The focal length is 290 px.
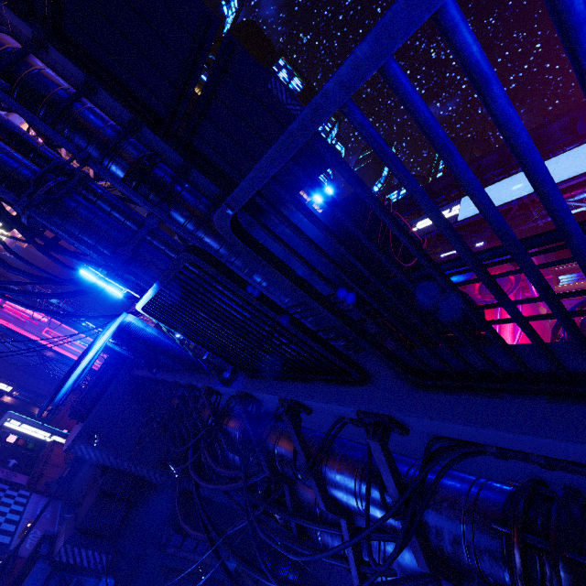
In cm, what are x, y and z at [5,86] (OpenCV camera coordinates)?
(-777, -559, 793)

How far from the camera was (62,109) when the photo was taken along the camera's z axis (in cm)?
867

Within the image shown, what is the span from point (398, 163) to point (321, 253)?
69cm

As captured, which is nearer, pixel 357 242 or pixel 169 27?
pixel 169 27

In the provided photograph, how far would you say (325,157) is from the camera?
3.86ft

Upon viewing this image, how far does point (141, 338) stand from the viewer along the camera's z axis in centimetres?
695

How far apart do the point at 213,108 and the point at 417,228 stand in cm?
3373

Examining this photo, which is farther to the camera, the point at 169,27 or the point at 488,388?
the point at 169,27

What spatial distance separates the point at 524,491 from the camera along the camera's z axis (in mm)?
2535

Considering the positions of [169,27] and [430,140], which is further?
[169,27]

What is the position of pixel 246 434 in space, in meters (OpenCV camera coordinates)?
(-0.84, 2.57, 5.32)

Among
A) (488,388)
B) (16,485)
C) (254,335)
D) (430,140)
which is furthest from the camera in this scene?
(16,485)

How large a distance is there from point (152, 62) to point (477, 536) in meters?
12.0

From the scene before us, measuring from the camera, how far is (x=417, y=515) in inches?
106

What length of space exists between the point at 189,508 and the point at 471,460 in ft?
77.6

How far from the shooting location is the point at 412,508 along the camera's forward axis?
2660mm

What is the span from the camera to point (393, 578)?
3.82 metres

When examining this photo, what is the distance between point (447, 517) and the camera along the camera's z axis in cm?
281

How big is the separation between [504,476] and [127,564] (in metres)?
23.6

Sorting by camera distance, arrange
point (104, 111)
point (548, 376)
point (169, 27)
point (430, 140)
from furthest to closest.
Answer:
point (104, 111), point (169, 27), point (548, 376), point (430, 140)

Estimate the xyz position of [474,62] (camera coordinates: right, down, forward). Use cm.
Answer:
(48, -61, 78)

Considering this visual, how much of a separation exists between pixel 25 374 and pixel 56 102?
55588 millimetres

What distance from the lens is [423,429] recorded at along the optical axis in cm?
268
